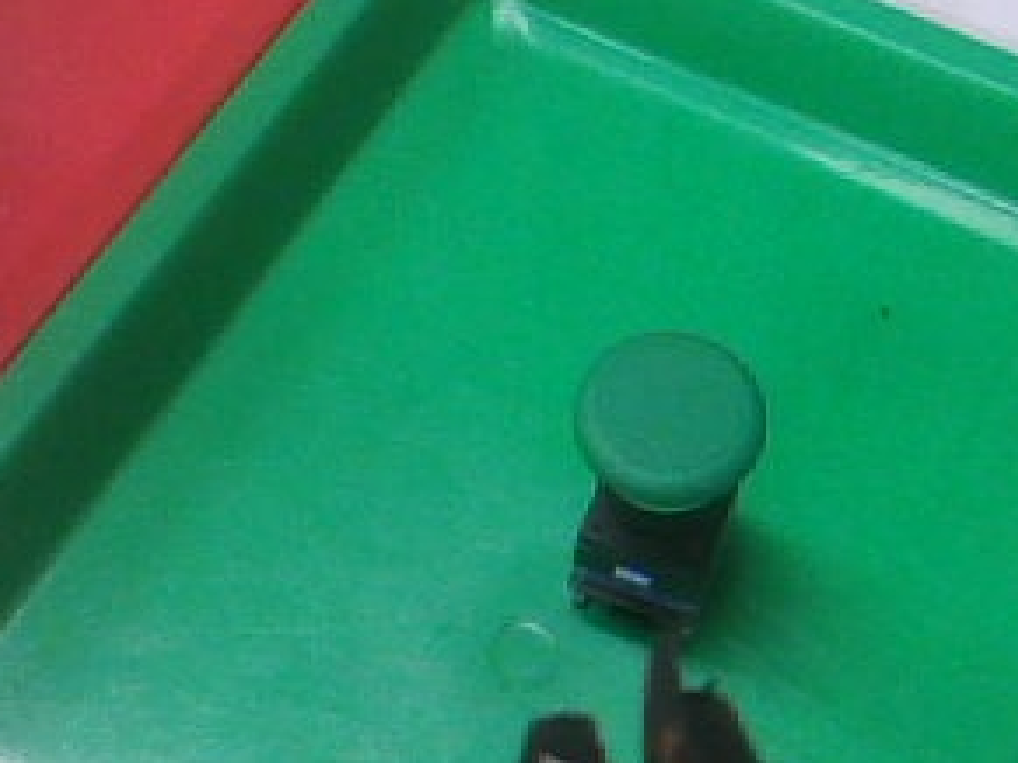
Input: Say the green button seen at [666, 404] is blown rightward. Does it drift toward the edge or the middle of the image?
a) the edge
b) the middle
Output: a
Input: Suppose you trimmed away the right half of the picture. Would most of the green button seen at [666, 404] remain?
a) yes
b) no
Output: b
